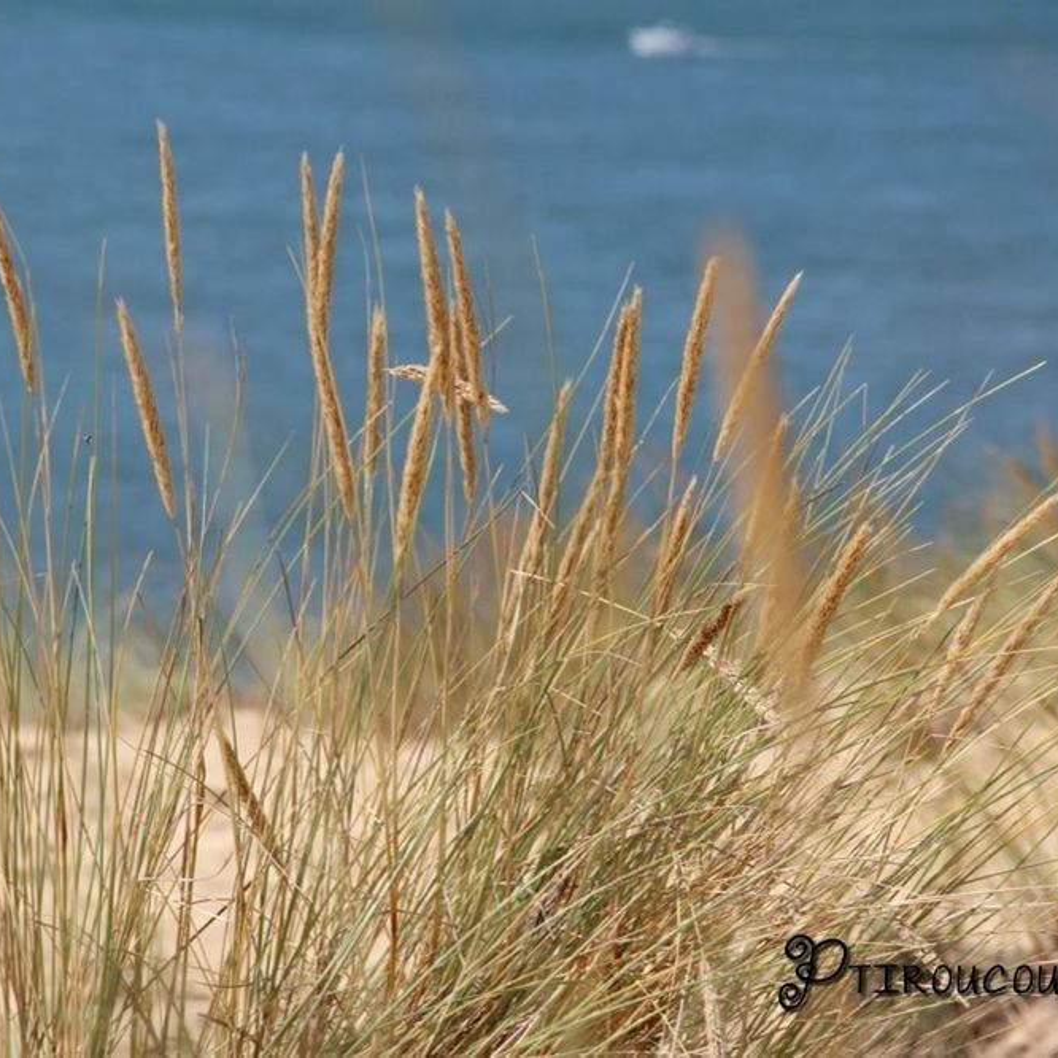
- 0.033 m wide hole, the golden grass at pixel [146, 409] pass or not
(Y/N)
= Y
- depth from camera for the golden grass at pixel [146, 409]
(in meters) Digits only.
= 2.22
- what length is the golden grass at pixel [146, 409]
(in meters) Digits only.
= 0.17
